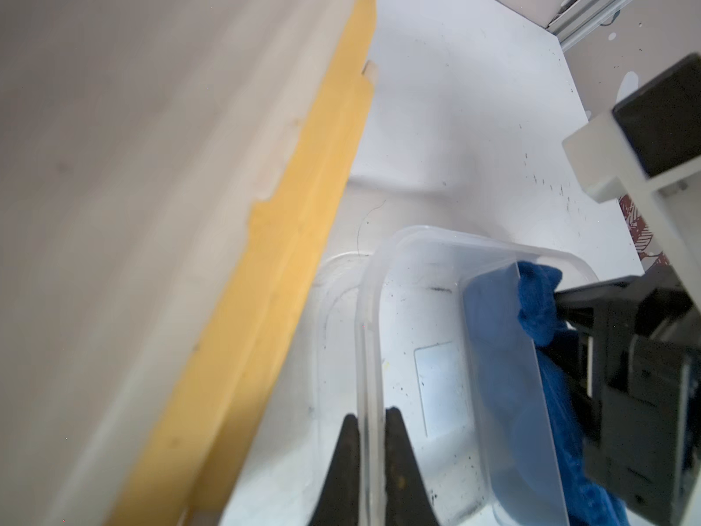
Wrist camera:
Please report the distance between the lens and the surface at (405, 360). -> about 14.3 centimetres
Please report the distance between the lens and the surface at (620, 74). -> about 45.0 centimetres
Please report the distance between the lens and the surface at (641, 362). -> about 9.8 centimetres
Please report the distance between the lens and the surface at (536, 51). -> about 33.9 centimetres
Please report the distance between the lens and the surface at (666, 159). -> about 8.1 centimetres
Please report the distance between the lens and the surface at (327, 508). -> about 6.2 centimetres
